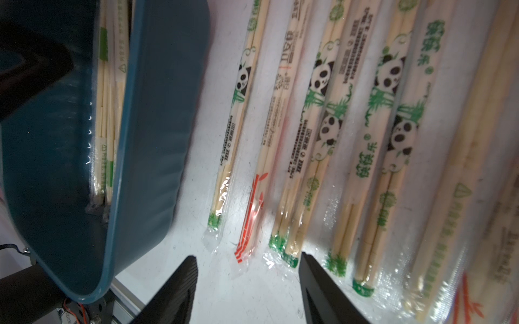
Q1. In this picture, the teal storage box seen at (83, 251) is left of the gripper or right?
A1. The answer is left.

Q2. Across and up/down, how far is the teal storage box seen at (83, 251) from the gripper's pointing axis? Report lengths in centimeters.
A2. The in-plane displacement from the gripper axis to the teal storage box seen at (83, 251) amounts to 15.1 cm to the left and 5.1 cm down.

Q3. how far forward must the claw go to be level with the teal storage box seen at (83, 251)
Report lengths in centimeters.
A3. The teal storage box seen at (83, 251) is 4.8 cm ahead.

